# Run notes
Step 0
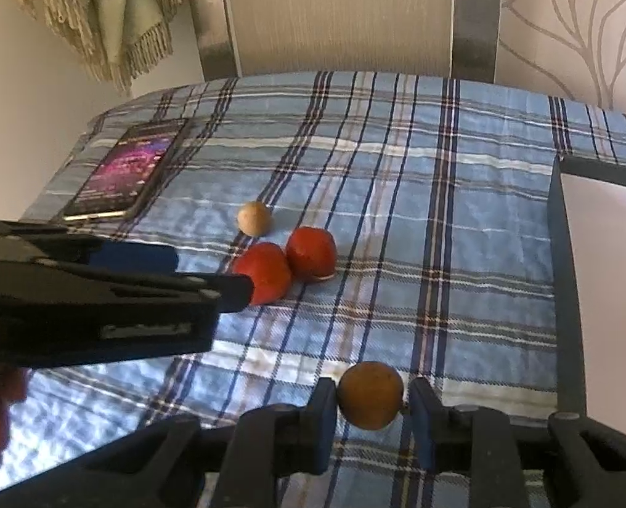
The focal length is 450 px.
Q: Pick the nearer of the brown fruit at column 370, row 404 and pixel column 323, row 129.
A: The brown fruit at column 370, row 404.
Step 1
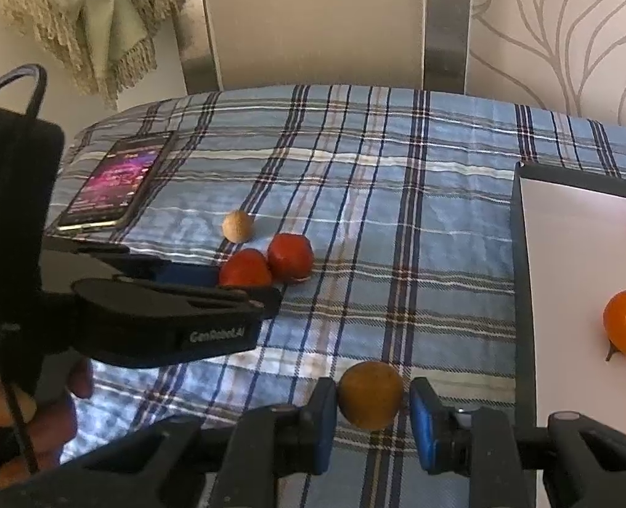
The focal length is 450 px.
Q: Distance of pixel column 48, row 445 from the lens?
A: Looks like 6.1 inches.
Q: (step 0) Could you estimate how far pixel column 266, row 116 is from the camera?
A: I'd say 17.2 inches.
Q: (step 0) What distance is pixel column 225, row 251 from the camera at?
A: Estimated at 11.8 inches.
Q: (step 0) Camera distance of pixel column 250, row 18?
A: Its depth is about 21.1 inches.
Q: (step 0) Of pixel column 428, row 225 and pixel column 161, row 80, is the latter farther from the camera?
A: Yep
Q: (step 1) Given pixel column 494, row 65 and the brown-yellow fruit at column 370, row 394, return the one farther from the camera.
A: Pixel column 494, row 65 lies farther out.
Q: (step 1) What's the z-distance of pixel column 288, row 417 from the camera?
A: The camera is 3.7 inches from pixel column 288, row 417.
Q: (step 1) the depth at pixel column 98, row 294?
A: 5.8 inches.
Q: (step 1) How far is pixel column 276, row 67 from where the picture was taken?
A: Around 22.9 inches.
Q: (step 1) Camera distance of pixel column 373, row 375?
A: I'd say 5.4 inches.
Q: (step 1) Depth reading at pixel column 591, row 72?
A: It's about 19.6 inches away.
